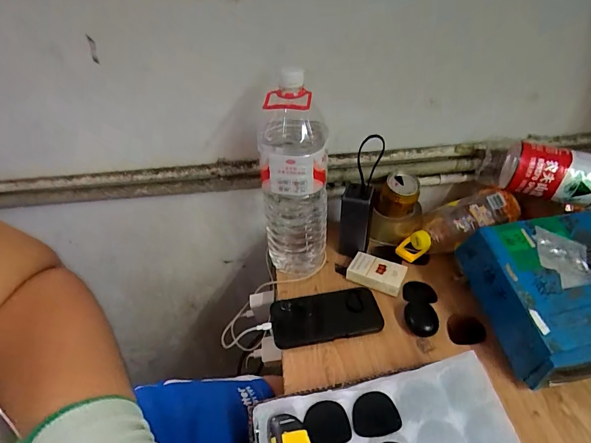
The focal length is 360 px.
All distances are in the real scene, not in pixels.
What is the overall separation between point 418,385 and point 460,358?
5.9cm

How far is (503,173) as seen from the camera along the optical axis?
2.048 ft

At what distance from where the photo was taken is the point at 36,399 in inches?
9.80

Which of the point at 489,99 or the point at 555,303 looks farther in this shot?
the point at 489,99

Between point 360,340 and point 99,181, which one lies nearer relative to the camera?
point 360,340

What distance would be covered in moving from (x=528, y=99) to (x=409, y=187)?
13.42 inches

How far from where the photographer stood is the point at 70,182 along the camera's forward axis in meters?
0.626

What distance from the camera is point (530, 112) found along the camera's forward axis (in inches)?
30.08

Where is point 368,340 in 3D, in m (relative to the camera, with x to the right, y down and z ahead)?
(0.109, 0.178, 0.542)

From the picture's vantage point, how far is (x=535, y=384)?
44.3 cm

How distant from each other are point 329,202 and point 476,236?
0.963 feet

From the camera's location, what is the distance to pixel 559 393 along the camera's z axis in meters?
0.462

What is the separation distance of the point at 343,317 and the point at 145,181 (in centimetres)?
48.9

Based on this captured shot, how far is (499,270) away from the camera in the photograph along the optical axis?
48.0cm

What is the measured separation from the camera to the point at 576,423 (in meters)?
0.440

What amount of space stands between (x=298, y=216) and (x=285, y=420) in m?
0.276

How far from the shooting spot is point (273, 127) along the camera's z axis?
1.783 ft

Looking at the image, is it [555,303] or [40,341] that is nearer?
[40,341]

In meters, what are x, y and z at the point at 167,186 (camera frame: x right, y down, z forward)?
(-0.229, -0.063, 0.650)

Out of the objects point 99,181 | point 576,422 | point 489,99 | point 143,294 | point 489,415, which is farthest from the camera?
point 143,294

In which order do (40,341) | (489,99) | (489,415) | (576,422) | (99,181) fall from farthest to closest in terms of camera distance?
1. (489,99)
2. (99,181)
3. (576,422)
4. (489,415)
5. (40,341)

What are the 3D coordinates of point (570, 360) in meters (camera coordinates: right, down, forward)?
(0.315, 0.159, 0.415)

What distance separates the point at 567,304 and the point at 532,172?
23.6 centimetres
